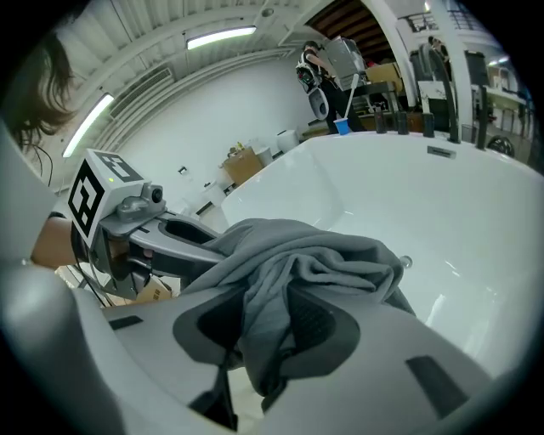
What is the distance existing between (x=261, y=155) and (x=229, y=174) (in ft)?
2.664

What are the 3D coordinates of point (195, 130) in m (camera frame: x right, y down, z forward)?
(-1.592, -1.929, 2.195)

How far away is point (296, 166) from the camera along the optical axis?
72.1 centimetres

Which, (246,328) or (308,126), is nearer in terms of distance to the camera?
(246,328)

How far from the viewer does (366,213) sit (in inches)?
24.45

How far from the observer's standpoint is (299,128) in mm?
3120

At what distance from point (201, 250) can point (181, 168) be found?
3139 millimetres

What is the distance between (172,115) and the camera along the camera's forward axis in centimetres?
185.0

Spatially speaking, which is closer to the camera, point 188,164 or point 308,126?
point 188,164

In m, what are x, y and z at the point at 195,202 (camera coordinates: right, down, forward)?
(-1.772, -0.416, 2.804)

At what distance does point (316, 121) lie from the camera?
127.21 inches

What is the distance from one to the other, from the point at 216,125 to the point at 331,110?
231.7 centimetres

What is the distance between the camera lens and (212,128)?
7.635 ft

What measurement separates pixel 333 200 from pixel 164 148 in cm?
325.6

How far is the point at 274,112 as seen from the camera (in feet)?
8.791

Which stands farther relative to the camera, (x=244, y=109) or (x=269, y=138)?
(x=269, y=138)

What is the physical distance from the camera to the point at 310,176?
736 mm
